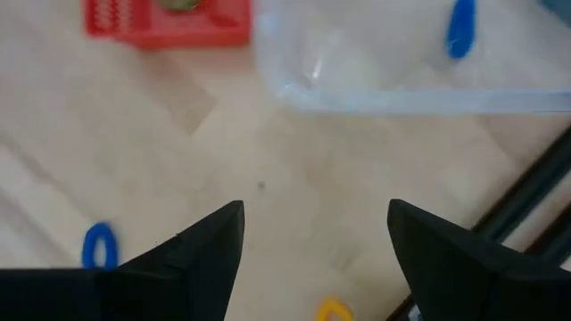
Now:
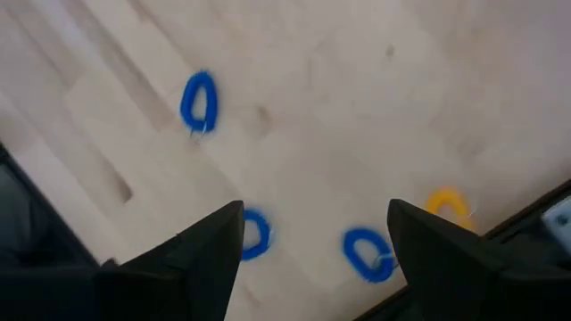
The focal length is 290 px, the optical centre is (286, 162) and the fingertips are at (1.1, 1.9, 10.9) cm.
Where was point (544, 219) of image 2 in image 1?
[410, 317]
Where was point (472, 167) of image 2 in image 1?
[348, 273]
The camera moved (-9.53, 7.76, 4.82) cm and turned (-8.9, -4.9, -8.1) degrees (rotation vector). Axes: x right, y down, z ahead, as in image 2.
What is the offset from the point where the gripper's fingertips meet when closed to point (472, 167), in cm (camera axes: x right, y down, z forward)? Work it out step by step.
Match in image 1: (348, 273)
Lens distortion: small
Without the rotation = (348, 273) rotated by (8.9, 4.9, 8.1) degrees = (358, 235)
Disparity in x = 358 - 472 = -114 px
Pixels from centre = 358 - 286 = 72 px
Depth = (focal length · move right - pixels from centre · move ahead) / disparity = (290 · (-9.53) - 72 · 4.82) / (-114) = (-2763.7 - 347.04) / (-114) = -3110.74 / (-114) = 27.3 cm
Right of the camera ≈ 17.7 cm
Down from the camera ≈ 0.5 cm
From the fingertips = (right, down, depth) - fingertips = (17.7, 0.5, 27.3) - (1.1, 1.9, 10.9) = (16.6, -1.4, 16.4) cm
Would closing now pinch that exact spot? no
